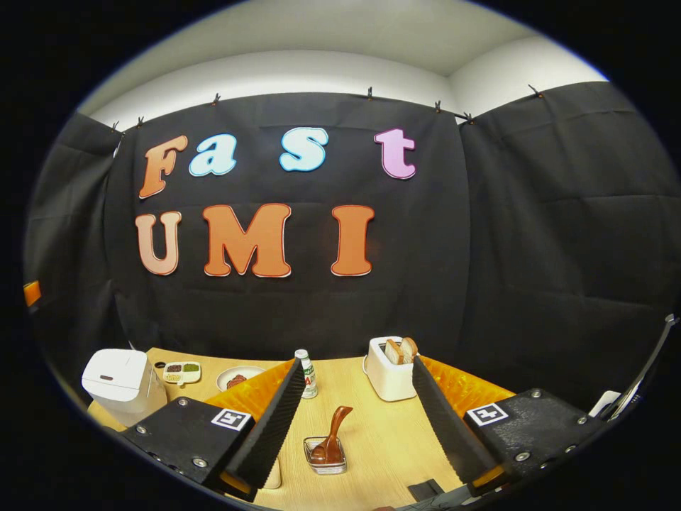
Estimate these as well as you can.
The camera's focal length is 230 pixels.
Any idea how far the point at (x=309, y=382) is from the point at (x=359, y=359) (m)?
0.303 m

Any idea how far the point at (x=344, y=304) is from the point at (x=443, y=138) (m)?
0.994 m

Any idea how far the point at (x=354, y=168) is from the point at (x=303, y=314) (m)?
0.692 m

